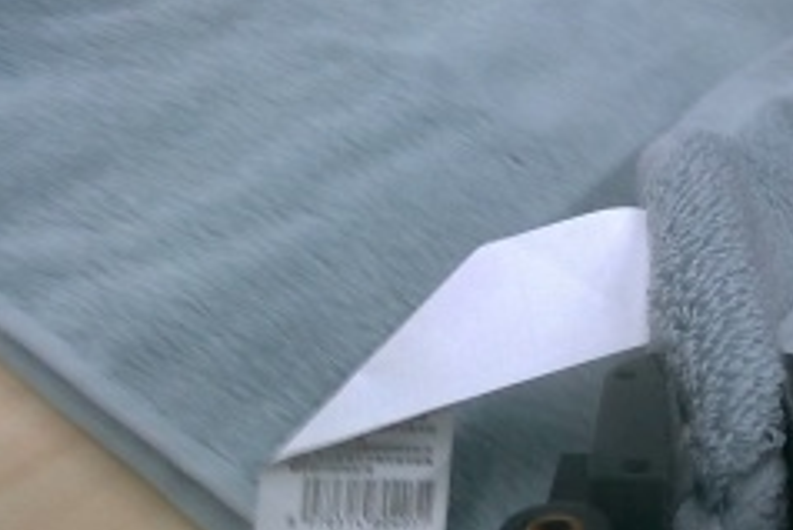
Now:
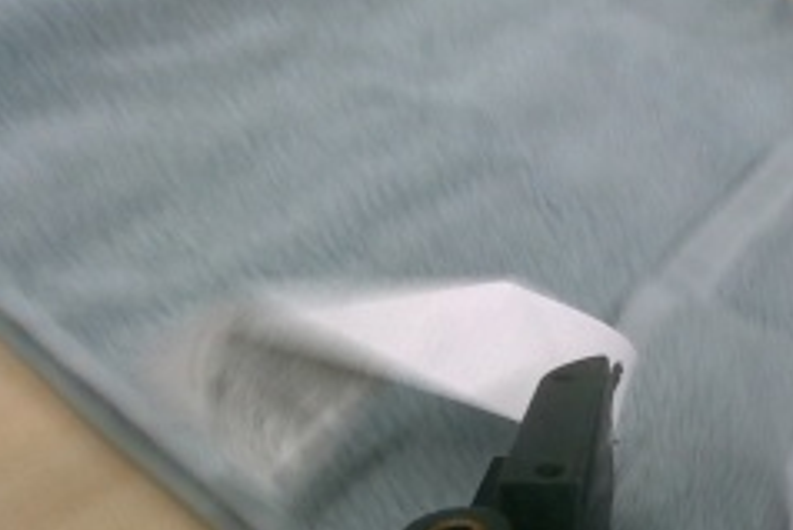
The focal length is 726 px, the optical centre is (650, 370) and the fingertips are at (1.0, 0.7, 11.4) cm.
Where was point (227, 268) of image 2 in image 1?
[171, 229]
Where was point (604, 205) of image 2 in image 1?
[569, 151]
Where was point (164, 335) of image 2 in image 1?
[105, 297]
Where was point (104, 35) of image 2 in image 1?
out of view
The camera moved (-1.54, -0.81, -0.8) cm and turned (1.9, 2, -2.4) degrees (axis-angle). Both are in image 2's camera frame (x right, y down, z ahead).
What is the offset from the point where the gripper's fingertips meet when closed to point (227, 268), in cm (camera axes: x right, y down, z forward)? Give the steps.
Same point in image 1: (171, 229)
Lens distortion: small
With the camera's turn undone = (171, 229) rotated by (-1.9, -2, 2.4) degrees = (143, 230)
Disparity in x = 143 - 227 = -84 px
Pixels from centre = 143 - 650 = -507 px
Depth = (focal length * move right - pixels from centre * move ahead) / disparity = (726 * (-1.54) - (-507) * (-0.8)) / (-84) = (-1118.04 - 405.6) / (-84) = -1523.64 / (-84) = 18.1 cm
Right of the camera = (x - centre x) * depth / focal length = (227 - 650) * 18.1 / 726 = -10.5 cm
Down from the camera = (y - centre y) * depth / focal length = (268 - 370) * 18.1 / 726 = -2.5 cm
Offset = (right, down, depth) - fingertips = (-10.5, -2.5, 18.1) - (1.0, 0.7, 11.4) = (-11.5, -3.2, 6.7) cm
Would closing now pinch that exact spot? no
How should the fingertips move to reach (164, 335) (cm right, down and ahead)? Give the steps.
Same point in image 1: (105, 297)
Lens distortion: small
With the camera's turn undone = (105, 297) rotated by (-1.9, -2, 2.4) degrees = (69, 296)
Disparity in x = 69 - 164 = -95 px
Pixels from centre = 69 - 650 = -581 px
Depth = (focal length * move right - pixels from centre * move ahead) / disparity = (726 * (-1.54) - (-581) * (-0.8)) / (-95) = (-1118.04 - 464.8) / (-95) = -1582.84 / (-95) = 16.7 cm
Right of the camera = (x - centre x) * depth / focal length = (164 - 650) * 16.7 / 726 = -11.2 cm
Down from the camera = (y - centre y) * depth / focal length = (335 - 370) * 16.7 / 726 = -0.8 cm
Offset = (right, down, depth) - fingertips = (-11.2, -0.8, 16.7) - (1.0, 0.7, 11.4) = (-12.2, -1.5, 5.3) cm
Would closing now pinch that exact spot? no
